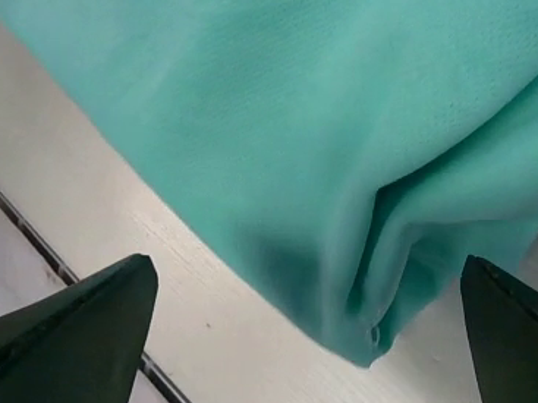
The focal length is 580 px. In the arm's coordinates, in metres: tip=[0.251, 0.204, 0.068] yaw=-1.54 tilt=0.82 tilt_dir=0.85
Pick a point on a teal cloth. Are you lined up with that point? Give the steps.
Teal cloth: pixel (362, 56)
Going straight down, the gripper lands at: (337, 252)
Offset right in the picture: about 0.001 m
Offset up in the picture: about 0.052 m
Picture right, in the arm's axes = (cos(yaw), sin(yaw)) = (cos(-1.54), sin(-1.54)) = (0.031, -1.000)
Picture up, in the arm's axes = (-sin(yaw), cos(yaw)) = (1.000, 0.031)
Move = offset right * picture right + offset up * picture up = 0.001 * (0.031, -1.000) + 0.052 * (1.000, 0.031) = (0.052, 0.001) m
New position = tip + move = (0.251, 0.204) + (0.052, 0.001) = (0.303, 0.205) m
Distance to move = sqrt(0.052^2 + 0.001^2) = 0.052 m
Lined up (within 0.02 m)? 0.052 >= 0.02, so no
